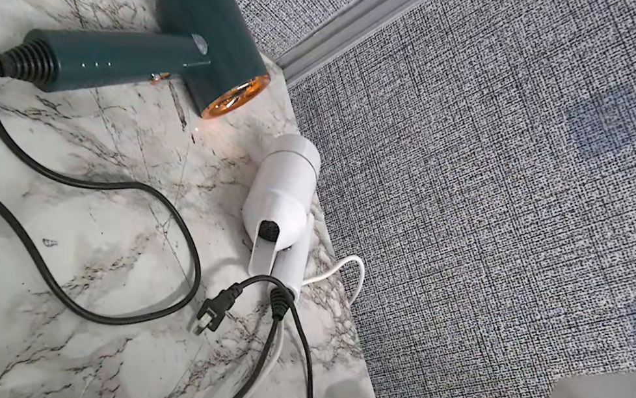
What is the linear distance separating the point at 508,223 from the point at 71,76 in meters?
0.54

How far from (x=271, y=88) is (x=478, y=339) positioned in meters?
0.42

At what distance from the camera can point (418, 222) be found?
65.3 centimetres

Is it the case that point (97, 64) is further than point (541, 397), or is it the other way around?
point (541, 397)

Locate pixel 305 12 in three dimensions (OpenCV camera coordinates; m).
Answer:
(-0.024, -0.241, 0.671)

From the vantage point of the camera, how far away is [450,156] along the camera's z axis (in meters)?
0.65

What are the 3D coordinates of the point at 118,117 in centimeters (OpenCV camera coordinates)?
(-15.0, -5.6, 31.9)

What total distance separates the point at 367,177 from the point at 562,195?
0.24 m

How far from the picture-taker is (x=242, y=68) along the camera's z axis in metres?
0.40

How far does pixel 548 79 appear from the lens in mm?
614

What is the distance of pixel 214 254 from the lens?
0.37 meters

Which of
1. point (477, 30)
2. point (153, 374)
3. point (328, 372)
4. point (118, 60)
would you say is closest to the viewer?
point (153, 374)

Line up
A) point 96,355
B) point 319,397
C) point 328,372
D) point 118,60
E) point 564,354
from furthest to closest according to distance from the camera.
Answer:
point 564,354 > point 328,372 > point 319,397 > point 118,60 > point 96,355

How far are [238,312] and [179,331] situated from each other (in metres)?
0.08

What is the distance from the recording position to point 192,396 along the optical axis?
0.28 metres

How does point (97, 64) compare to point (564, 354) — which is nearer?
point (97, 64)

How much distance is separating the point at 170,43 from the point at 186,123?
0.242 ft

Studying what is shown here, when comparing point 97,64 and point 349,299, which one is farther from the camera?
point 349,299

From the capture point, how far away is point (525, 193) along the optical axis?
0.61 meters

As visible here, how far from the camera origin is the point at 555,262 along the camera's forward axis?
58.7 cm

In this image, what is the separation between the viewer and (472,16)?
658mm

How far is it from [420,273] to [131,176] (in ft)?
1.48

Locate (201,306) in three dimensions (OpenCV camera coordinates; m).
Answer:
(-0.087, 0.075, 0.308)
